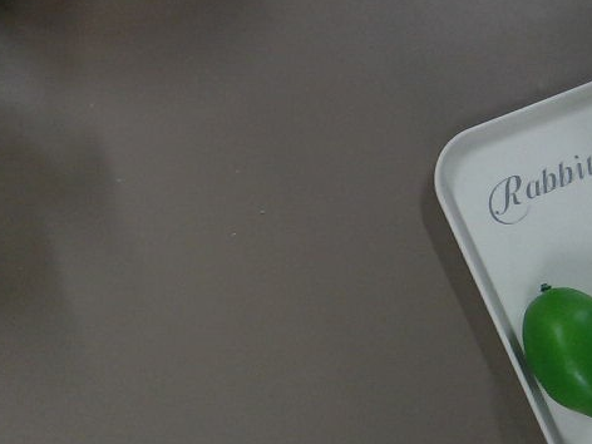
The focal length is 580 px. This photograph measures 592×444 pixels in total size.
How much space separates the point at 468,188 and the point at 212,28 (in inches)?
7.59

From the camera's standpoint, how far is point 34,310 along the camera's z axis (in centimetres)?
35.4

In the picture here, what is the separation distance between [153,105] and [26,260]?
0.397 ft

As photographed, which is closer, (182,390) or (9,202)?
(182,390)

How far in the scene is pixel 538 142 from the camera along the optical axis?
35.9 cm

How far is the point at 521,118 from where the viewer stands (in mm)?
358

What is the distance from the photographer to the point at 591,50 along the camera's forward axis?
37.0 cm

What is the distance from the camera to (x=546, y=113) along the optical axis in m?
0.360

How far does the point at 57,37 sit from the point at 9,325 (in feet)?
0.600

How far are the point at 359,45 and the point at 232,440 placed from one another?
0.255 metres

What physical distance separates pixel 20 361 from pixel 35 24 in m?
0.212

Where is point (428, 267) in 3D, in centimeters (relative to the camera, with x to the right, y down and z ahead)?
(8.0, 2.8, 35.0)

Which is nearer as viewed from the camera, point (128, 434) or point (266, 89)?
point (128, 434)

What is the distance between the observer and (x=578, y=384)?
29.4 centimetres

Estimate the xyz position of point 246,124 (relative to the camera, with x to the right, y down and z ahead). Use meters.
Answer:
(-0.031, -0.061, 0.369)

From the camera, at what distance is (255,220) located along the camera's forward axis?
35.9cm

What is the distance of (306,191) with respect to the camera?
14.20 inches

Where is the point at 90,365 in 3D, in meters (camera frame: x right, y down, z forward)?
(-0.120, 0.084, 0.347)

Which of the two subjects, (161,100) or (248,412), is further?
(161,100)

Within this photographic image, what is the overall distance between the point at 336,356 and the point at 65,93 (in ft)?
0.772

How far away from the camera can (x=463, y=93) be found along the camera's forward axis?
0.368m
